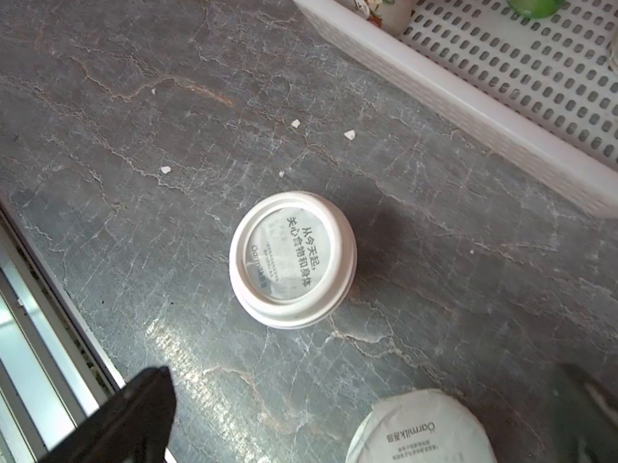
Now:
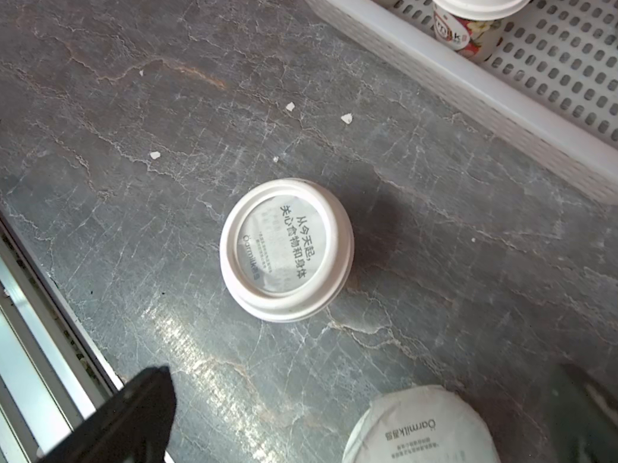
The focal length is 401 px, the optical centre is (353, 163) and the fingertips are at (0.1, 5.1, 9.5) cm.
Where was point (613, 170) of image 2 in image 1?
[602, 185]
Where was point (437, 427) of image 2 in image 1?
[437, 429]
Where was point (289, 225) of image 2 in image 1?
[295, 235]
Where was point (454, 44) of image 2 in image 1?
[452, 65]
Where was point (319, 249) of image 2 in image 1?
[324, 259]
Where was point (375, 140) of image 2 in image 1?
[377, 155]
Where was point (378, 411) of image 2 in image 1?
[379, 414]
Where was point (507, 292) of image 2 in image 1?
[504, 303]
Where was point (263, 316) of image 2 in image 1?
[269, 322]
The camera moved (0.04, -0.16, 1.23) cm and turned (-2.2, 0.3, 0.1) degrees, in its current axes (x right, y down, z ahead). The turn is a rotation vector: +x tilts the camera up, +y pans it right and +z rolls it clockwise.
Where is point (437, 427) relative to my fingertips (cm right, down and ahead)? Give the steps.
In image 1: (437, 429)
Lens distortion: small
Without the rotation = (437, 429) rotated by (2.2, -0.3, -0.1) degrees = (433, 407)
Shift in y = 407 - 427 = -20 px
Pixels from centre = 407 - 163 = 244 px
Depth = (focal length × move down - pixels from centre × move ahead) / shift = (401 × (-0.16) - 244 × 1.23) / (-20) = (-64.16 - 300.12) / (-20) = -364.28 / (-20) = 18.2 cm
Right of the camera ≈ 3.8 cm
Down from the camera ≈ 11.2 cm
Offset = (right, down, depth) - fingertips = (3.8, 11.2, 18.2) - (0.1, 5.1, 9.5) = (3.7, 6.1, 8.7) cm
Would the fingertips close on that exact spot? no
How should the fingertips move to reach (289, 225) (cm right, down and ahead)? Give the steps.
In image 1: (295, 235)
Lens distortion: small
Without the rotation = (295, 235) rotated by (2.2, -0.3, -0.1) degrees = (293, 219)
Shift in y = 219 - 225 = -6 px, too small to triangulate
Depth by eye ≈ 22.1 cm
Right of the camera ≈ -3.5 cm
Down from the camera ≈ 3.2 cm
Offset = (right, down, depth) - fingertips = (-3.5, 3.2, 22.1) - (0.1, 5.1, 9.5) = (-3.6, -1.9, 12.6) cm
Would the fingertips close on that exact spot? no
